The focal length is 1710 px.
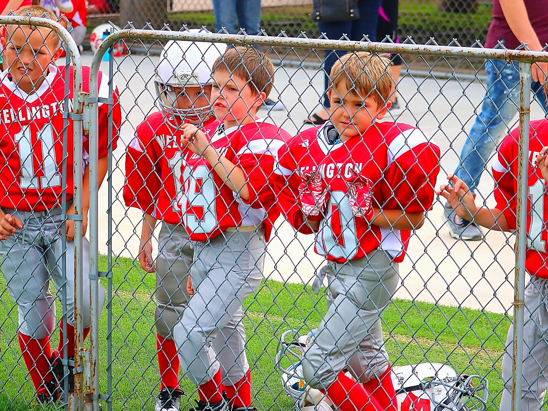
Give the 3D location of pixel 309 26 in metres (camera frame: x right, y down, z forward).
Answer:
(0.56, -2.80, 26.83)

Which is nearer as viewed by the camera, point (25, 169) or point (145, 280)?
point (25, 169)

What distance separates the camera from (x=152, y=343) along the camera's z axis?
311 inches

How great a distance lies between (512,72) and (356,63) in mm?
4800

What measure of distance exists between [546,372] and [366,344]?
61 cm

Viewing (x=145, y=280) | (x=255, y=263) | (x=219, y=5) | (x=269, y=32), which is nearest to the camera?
(x=255, y=263)

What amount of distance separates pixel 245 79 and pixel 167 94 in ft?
1.25

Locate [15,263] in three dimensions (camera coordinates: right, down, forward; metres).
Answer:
(-0.96, 0.22, 6.33)

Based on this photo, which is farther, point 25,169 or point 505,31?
point 505,31

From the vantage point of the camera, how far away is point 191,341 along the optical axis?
567cm

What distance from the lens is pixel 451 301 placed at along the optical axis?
8.97 metres

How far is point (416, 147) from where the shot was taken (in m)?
5.10

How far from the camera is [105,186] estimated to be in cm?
1306

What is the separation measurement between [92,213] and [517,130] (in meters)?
1.39

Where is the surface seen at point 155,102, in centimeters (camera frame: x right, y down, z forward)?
(-39, -34, 560)

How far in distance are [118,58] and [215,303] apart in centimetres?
1692

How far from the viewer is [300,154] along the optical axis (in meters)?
5.43

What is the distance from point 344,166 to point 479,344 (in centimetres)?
280

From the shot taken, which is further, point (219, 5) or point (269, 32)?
point (269, 32)

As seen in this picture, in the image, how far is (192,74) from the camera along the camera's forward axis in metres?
5.71

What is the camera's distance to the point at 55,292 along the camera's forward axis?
908 cm

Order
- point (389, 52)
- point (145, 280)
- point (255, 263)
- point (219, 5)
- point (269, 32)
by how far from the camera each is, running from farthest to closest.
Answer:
point (269, 32)
point (219, 5)
point (145, 280)
point (255, 263)
point (389, 52)

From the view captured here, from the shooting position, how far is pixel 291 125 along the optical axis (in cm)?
1621
